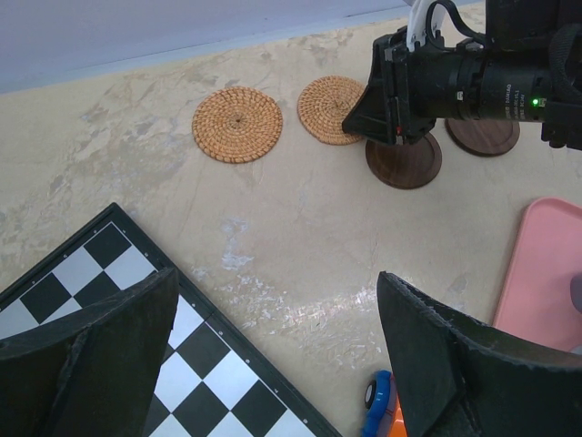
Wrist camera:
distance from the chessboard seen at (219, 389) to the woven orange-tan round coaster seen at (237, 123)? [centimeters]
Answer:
I get 28.8 centimeters.
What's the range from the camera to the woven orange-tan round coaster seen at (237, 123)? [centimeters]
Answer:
Roughly 42.3 centimeters.
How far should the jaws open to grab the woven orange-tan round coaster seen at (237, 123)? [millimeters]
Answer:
Something like 107 millimeters.
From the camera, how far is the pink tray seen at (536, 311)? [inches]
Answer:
Its depth is about 14.1 inches.
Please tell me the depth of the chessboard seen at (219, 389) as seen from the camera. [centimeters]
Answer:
It's roughly 30.8 centimeters from the lens.
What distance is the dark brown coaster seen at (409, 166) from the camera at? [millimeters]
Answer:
Approximately 408 millimeters.
